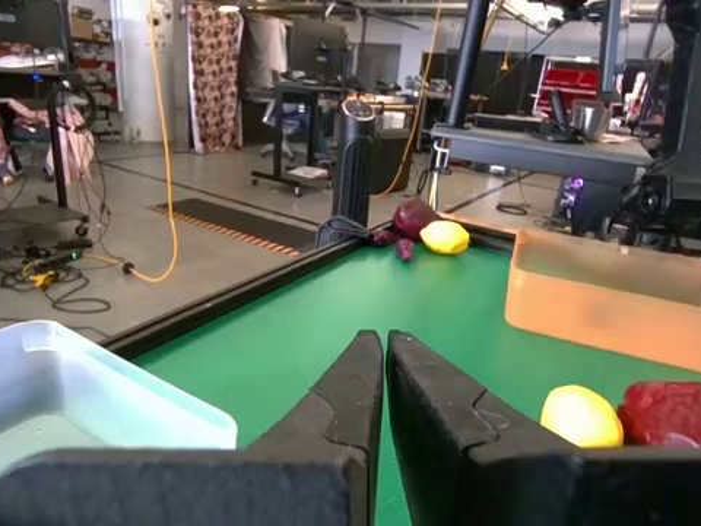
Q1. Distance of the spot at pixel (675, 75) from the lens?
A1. I'd say 615 millimeters.

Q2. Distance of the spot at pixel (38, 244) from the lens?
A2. I'd say 2887 millimeters.

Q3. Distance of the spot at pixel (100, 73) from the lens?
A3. I'd say 5200 millimeters.

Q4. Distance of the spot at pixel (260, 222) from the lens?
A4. I'd say 3662 millimeters.

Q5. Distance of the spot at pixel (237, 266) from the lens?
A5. I'd say 2846 millimeters.

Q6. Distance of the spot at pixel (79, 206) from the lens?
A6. I'd say 3392 millimeters.

